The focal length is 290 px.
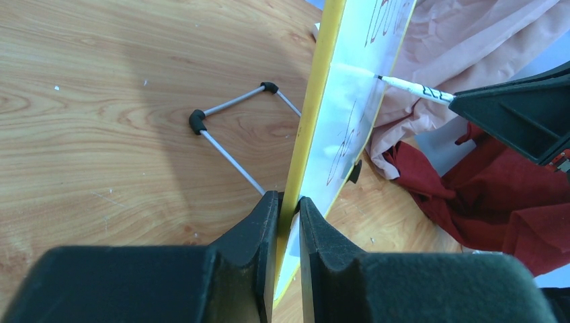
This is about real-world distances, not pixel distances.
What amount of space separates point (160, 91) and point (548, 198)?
588 mm

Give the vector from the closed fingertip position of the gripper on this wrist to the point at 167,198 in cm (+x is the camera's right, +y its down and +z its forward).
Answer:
(-8.8, 0.6, 5.8)

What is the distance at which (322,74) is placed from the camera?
104 mm

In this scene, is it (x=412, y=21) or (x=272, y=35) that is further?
(x=412, y=21)

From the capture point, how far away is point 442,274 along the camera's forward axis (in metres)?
0.03

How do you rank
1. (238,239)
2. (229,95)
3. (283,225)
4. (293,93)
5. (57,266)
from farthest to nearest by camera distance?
(293,93), (229,95), (283,225), (238,239), (57,266)

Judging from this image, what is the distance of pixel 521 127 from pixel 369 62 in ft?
0.48

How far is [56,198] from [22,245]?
2.8 cm

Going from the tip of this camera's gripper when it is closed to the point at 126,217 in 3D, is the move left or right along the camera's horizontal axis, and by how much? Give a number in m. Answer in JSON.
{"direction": "left", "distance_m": 0.103}

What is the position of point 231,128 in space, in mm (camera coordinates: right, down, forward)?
(-58, -36, 289)

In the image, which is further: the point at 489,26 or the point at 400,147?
the point at 400,147

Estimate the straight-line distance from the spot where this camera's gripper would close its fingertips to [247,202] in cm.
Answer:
11.6

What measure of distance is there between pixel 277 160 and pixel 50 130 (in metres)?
0.20

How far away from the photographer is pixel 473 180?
55.8 cm

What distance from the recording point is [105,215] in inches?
6.88

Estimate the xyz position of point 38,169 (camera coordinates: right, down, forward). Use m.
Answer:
(-0.142, 0.003, 0.162)

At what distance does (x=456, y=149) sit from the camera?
0.71m

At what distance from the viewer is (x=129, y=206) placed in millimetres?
187

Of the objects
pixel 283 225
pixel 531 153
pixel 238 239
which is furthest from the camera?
pixel 531 153

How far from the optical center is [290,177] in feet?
0.41

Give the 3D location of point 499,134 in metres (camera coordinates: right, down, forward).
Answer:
(0.175, -0.025, 0.239)

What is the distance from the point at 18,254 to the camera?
140 mm

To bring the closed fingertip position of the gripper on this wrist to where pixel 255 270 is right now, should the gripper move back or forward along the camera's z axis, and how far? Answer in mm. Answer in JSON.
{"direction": "back", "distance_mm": 91}

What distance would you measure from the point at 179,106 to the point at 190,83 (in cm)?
3.6

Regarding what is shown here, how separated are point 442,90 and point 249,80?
11.63 inches

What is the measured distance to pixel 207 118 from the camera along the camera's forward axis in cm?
27.2

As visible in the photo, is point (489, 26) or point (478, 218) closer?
point (489, 26)
